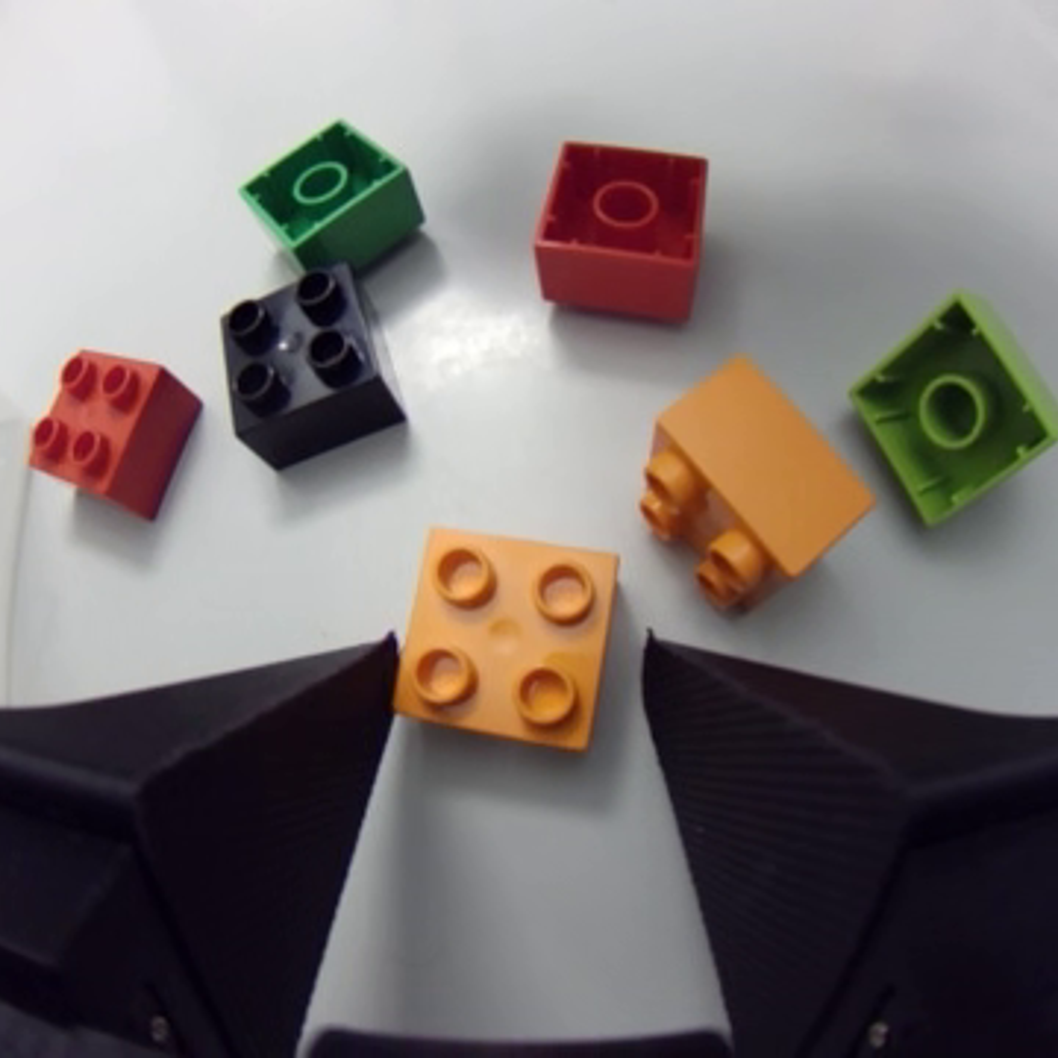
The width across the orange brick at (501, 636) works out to 3.2 centimeters.
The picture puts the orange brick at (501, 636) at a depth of 10.4 centimeters.
